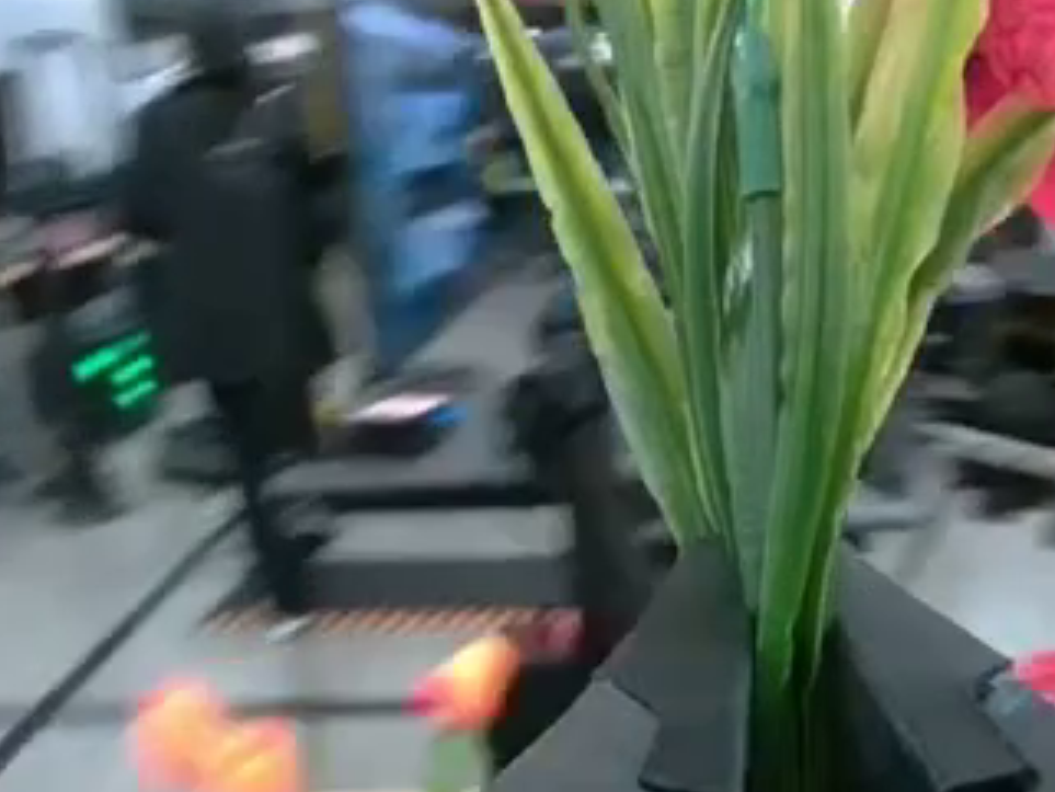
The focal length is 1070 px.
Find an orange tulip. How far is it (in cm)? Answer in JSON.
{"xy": [461, 691], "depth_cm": 49.5}
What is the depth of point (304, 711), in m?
2.665
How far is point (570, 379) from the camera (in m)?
0.651
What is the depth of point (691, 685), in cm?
7.3
